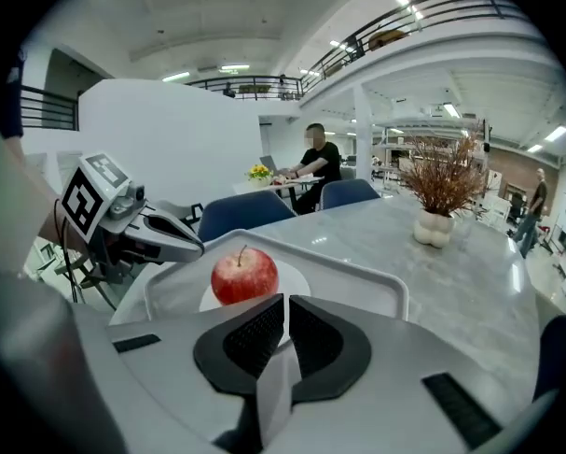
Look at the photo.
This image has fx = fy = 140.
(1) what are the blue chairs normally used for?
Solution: Sitting on.
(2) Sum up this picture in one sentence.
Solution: A gripper is pointed at a red apple on a white plate in a tray, on a table in a big open indoor space.
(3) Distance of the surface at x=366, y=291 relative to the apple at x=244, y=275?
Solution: about 17.0 centimetres
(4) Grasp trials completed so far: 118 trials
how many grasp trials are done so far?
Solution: 118 trials have been completed so far.
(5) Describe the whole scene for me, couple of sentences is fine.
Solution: A gripper with black fingertips faces a red apple on a white plate in a light-coloured tray, with a second device carrying black and white markers off to the left. The table also holds a white vase of dried reddish-brown stems, with blue chairs along its far side. Behind it, a person in black sits at another table, someone else stands at the right, and a railed upper level runs overhead.
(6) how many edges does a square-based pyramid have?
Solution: A square-based pyramid has 8 edges.
